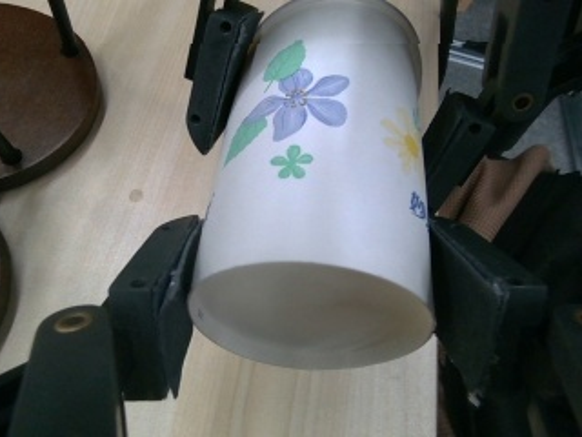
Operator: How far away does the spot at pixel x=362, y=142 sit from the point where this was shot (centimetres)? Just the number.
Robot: 7.5
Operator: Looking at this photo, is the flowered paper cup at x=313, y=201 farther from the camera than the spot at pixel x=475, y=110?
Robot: No
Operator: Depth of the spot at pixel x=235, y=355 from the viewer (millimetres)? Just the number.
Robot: 161
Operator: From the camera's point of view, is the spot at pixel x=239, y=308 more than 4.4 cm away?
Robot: Yes
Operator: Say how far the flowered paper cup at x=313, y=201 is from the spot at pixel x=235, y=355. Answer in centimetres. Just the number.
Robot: 11.4
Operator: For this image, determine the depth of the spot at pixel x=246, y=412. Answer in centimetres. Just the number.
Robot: 15.4
